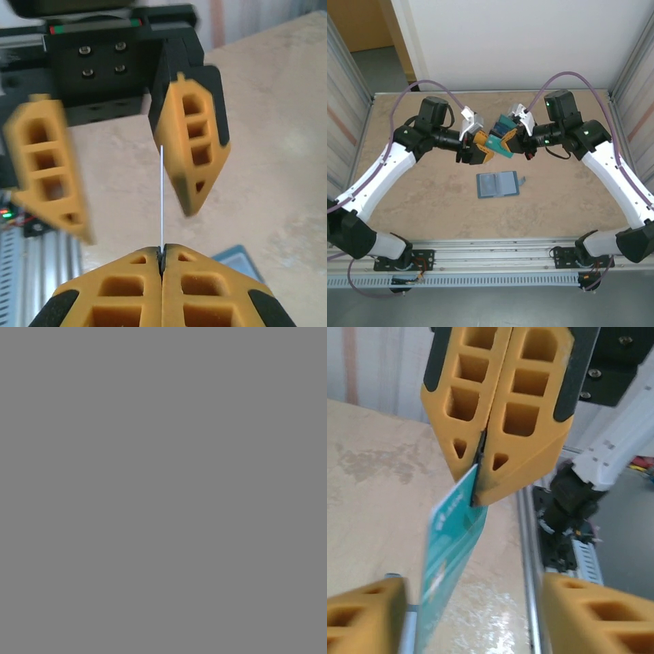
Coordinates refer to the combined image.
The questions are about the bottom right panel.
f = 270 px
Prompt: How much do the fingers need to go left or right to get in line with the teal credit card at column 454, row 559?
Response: Left 0.6 cm.

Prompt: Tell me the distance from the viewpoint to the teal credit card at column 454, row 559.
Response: Approximately 9.1 cm.

